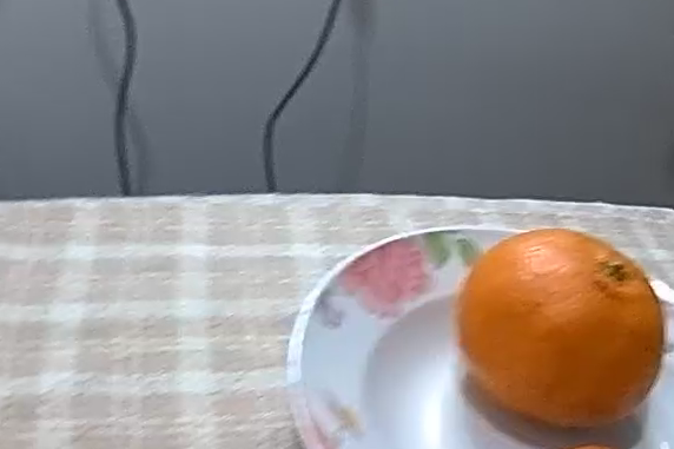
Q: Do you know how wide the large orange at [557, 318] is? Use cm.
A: 6.9 cm
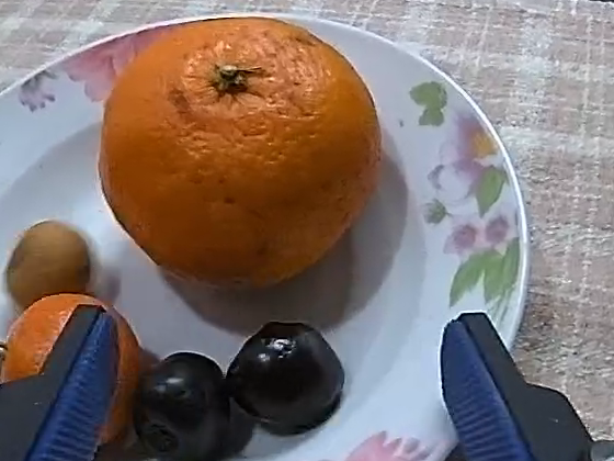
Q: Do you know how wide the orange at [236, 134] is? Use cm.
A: 6.8 cm
